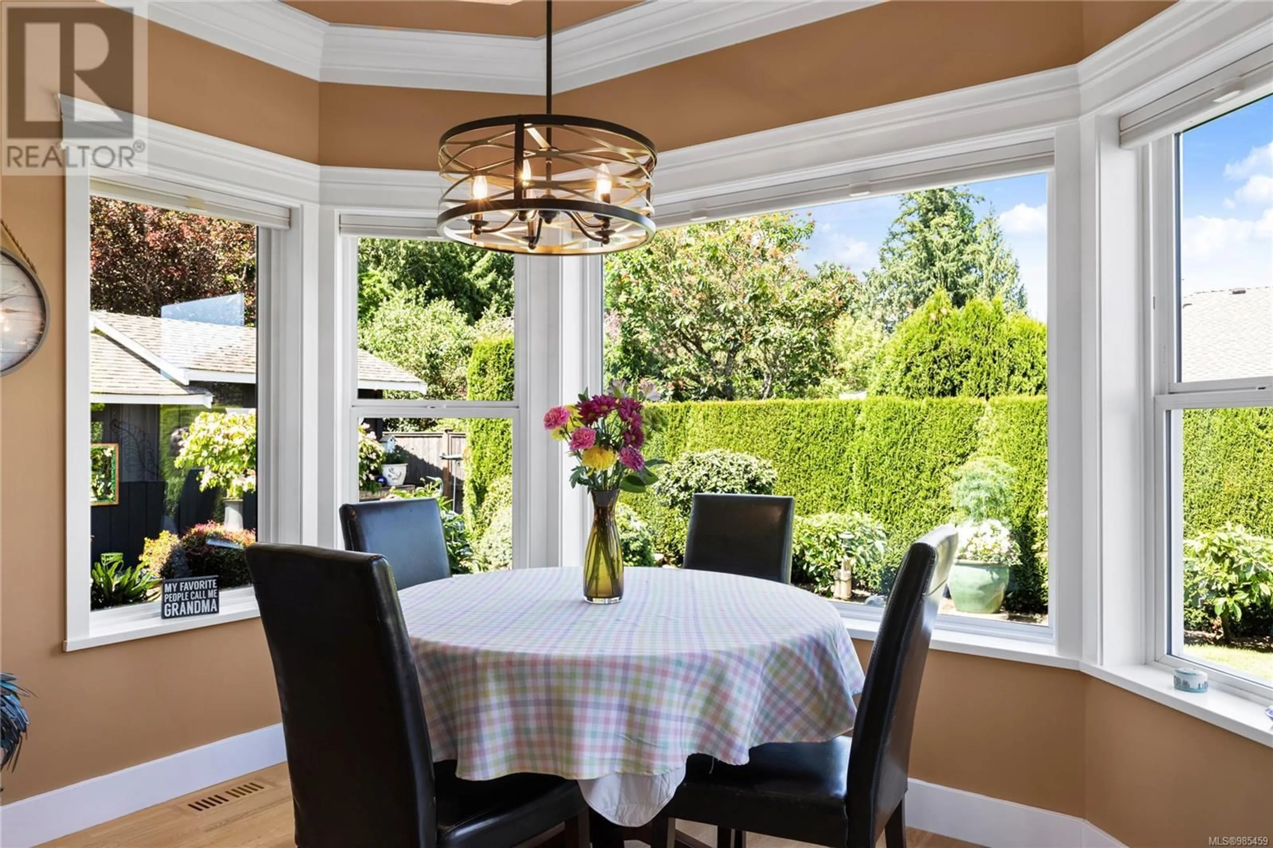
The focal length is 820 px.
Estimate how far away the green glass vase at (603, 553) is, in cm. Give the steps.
Edges: (603, 490), (603, 604)
Physical size ≈ 30.9 cm
Size in the image = 604 - 490 = 114 px
Distance = focal length × physical size / size in the image = 820 × 30.9 / 114 = 222.3 cm
